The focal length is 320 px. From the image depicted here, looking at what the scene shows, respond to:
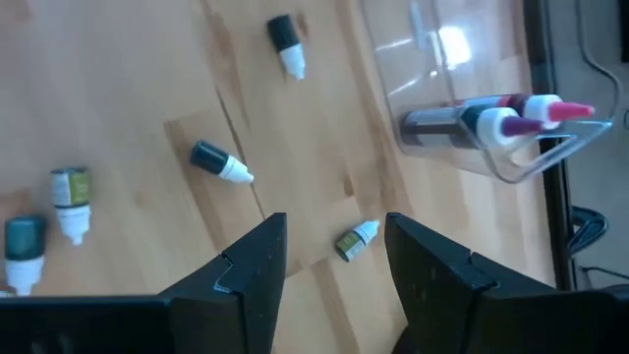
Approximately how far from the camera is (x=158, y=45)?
220 millimetres

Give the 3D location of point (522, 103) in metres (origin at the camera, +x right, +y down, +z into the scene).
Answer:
(0.169, -0.059, 0.257)

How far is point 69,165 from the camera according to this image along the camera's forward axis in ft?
0.68

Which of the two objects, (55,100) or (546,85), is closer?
(55,100)

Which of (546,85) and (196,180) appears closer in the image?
(196,180)

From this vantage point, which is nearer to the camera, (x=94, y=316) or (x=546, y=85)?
(x=94, y=316)

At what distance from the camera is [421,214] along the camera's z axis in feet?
1.11

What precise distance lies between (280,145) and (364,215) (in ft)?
0.35

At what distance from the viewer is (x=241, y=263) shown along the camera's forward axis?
0.231 feet

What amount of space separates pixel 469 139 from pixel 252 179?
0.17m

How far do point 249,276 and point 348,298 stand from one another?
0.27 meters

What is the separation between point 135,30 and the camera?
0.21m

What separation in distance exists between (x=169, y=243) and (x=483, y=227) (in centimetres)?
34.2

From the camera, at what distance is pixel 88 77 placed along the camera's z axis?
8.07 inches

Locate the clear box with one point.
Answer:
[472, 108]

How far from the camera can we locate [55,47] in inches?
7.73

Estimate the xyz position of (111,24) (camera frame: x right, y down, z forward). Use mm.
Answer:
(-132, -99, 207)

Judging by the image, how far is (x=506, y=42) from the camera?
1.181ft
